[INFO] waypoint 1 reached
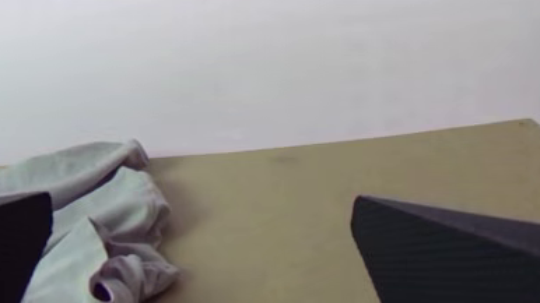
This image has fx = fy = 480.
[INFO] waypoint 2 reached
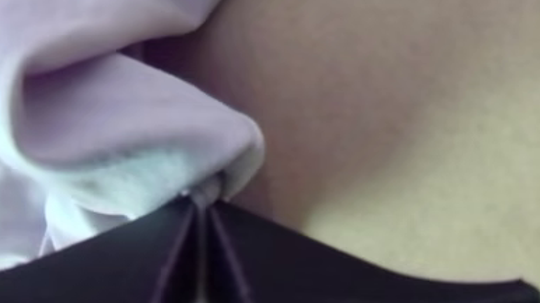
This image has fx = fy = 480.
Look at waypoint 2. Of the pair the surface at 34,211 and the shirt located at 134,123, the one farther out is the surface at 34,211.
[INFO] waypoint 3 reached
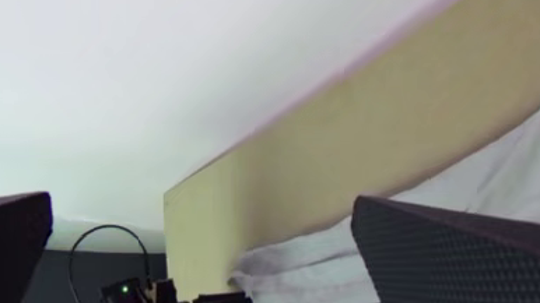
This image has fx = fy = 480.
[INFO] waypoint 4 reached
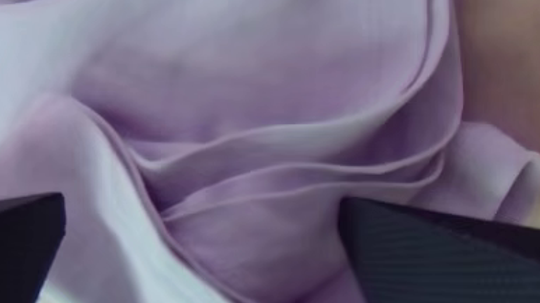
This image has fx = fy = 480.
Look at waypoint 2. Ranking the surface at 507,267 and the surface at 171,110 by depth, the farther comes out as the surface at 507,267.
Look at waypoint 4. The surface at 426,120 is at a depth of 117 mm.
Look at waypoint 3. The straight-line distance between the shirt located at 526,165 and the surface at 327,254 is 305 mm.
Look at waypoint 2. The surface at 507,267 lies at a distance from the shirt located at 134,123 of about 120 mm.
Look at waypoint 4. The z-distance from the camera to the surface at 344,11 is 113 mm.
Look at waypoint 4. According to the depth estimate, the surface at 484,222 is 77 mm from the camera.
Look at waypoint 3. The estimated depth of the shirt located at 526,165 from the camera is 424 mm.
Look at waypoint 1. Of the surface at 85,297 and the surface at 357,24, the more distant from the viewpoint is the surface at 357,24.
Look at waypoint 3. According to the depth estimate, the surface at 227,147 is 869 mm from the camera.
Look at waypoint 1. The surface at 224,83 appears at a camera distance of 572 mm.
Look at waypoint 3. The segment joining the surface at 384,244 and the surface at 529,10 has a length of 436 mm.
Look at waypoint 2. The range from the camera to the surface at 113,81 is 117 mm.
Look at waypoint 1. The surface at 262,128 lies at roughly 589 mm from the camera.
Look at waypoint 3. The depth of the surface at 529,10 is 424 mm.
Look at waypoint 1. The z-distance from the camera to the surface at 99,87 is 580 mm.
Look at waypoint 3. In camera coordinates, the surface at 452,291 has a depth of 73 mm.
